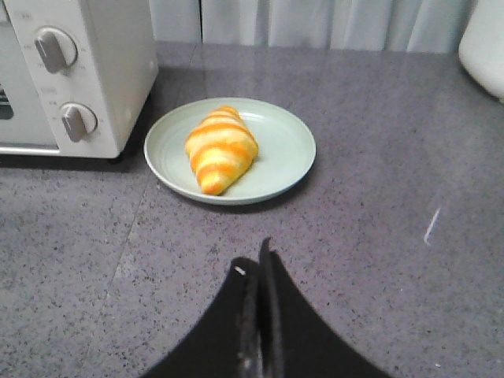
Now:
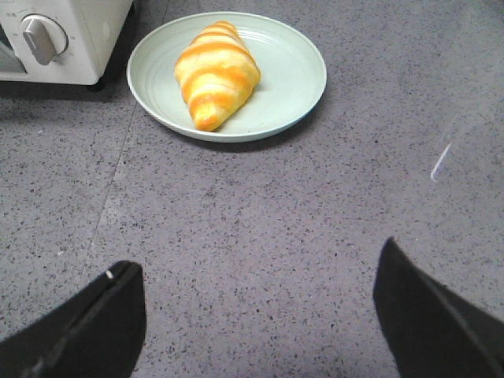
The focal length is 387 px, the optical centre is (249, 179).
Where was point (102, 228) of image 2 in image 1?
[117, 281]
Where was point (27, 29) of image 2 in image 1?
[66, 114]
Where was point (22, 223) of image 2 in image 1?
[45, 277]
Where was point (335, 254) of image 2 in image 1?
[328, 303]
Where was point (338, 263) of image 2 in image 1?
[330, 311]
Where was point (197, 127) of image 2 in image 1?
[203, 192]
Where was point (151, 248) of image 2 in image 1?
[160, 298]
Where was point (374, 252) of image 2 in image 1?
[363, 301]
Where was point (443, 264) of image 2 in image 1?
[426, 311]
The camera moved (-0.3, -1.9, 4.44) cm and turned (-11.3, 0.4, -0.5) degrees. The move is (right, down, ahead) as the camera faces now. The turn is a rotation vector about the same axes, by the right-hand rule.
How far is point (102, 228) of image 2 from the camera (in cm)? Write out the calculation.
In image 1: (117, 281)
Lens distortion: small
Without the rotation = (117, 281) rotated by (11.3, -0.4, 0.5) degrees = (118, 201)
Shift in y = 201 − 228 = -27 px
Pixels from centre = 201 − 179 = 22 px
Depth = (focal length × move down − pixels from centre × move ahead) ÷ shift = (387 × (-1.9) − 22 × 4.44) ÷ (-27) = (-735.3 − 97.68) ÷ (-27) = -832.98 ÷ (-27) = 30.9 cm
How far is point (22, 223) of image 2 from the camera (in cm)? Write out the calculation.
In image 1: (45, 277)
Lens distortion: small
Without the rotation = (45, 277) rotated by (11.3, -0.4, 0.5) degrees = (47, 197)
Shift in y = 197 − 223 = -26 px
Pixels from centre = 197 − 179 = 18 px
Depth = (focal length × move down − pixels from centre × move ahead) ÷ shift = (387 × (-1.9) − 18 × 4.44) ÷ (-26) = (-735.3 − 79.92) ÷ (-26) = -815.22 ÷ (-26) = 31.4 cm
